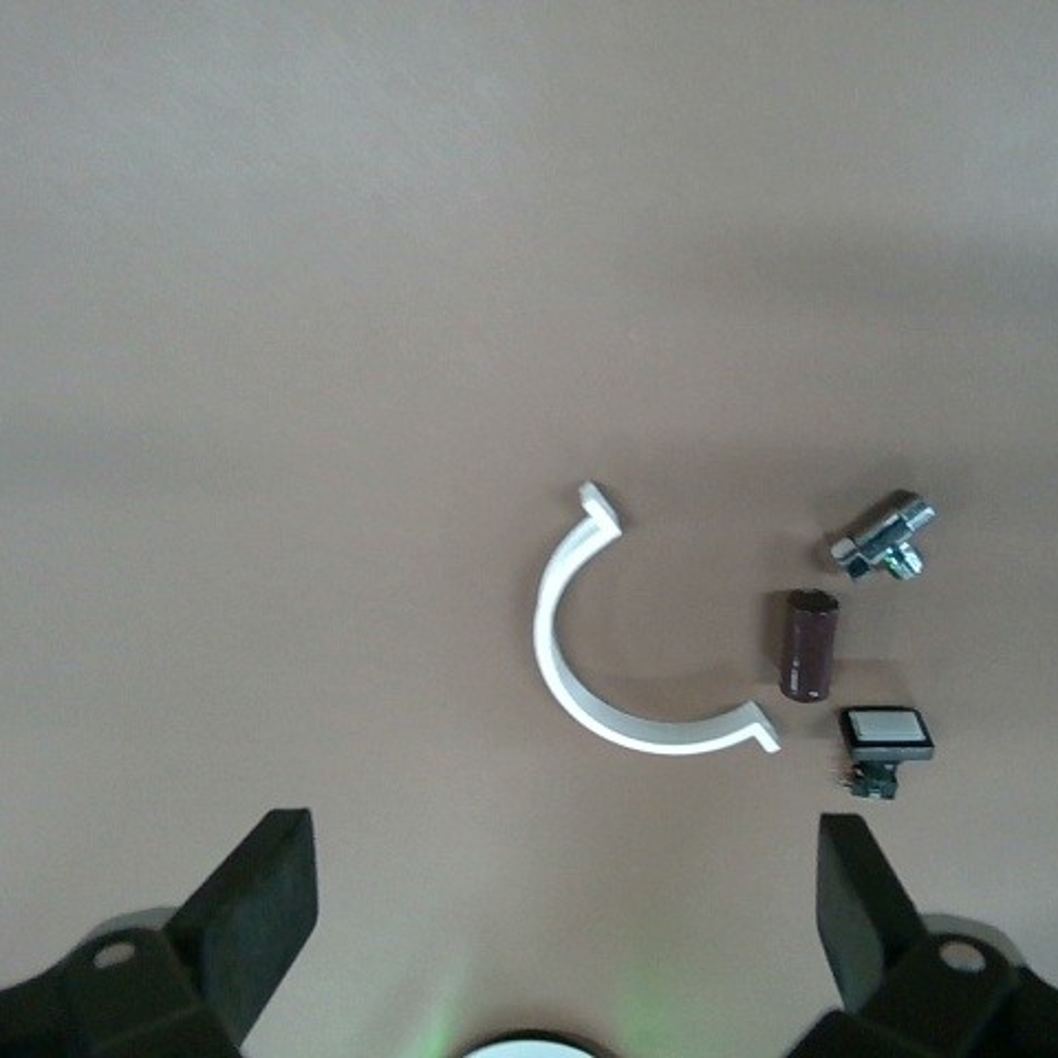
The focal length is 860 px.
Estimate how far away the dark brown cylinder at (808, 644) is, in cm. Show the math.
Real size ≈ 6.6 cm
Edges: (802, 701), (814, 590)
Size in the image = sqrt((814 - 802)^2 + (701 - 590)^2) = 112 px
Depth = focal length * real size / size in the image = 860 * 6.6 / 112 = 50.7 cm
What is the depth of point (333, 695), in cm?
52.6
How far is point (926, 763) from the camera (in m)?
0.553
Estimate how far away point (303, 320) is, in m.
0.439
